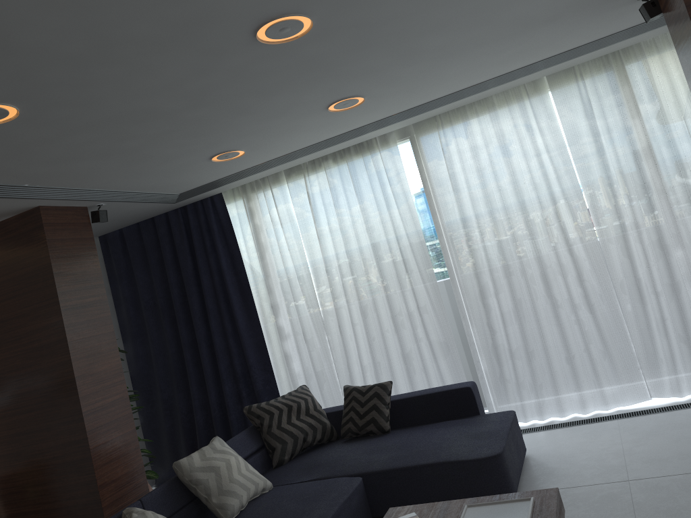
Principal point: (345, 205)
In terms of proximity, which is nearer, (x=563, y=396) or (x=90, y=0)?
(x=90, y=0)

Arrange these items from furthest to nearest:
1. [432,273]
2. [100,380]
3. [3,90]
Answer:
[432,273] → [100,380] → [3,90]

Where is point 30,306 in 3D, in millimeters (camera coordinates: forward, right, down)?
(4353, -2304, 736)

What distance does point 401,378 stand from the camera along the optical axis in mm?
5104

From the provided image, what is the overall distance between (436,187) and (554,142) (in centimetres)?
98

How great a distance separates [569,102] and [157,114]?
3.08m

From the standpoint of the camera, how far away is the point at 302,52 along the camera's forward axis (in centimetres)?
287

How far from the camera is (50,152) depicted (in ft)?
10.8

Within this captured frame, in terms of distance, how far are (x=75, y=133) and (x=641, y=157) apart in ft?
12.5

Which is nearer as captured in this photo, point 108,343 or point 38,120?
point 38,120

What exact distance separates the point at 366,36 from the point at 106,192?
257 centimetres

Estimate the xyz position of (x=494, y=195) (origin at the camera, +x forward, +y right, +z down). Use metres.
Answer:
(4.79, 1.20, -0.08)

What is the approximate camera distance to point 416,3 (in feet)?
8.76

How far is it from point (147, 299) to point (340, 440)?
258cm

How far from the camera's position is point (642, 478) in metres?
3.23

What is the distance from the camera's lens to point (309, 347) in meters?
5.36

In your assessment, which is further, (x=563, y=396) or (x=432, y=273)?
(x=432, y=273)

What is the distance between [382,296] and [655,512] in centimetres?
271

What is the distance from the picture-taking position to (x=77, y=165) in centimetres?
365

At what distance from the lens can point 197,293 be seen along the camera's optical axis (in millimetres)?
5757

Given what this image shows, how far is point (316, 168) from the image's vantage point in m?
5.39

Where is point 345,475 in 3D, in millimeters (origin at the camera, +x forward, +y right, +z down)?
(3669, -2, 1659)

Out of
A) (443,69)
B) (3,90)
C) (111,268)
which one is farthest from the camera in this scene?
(111,268)
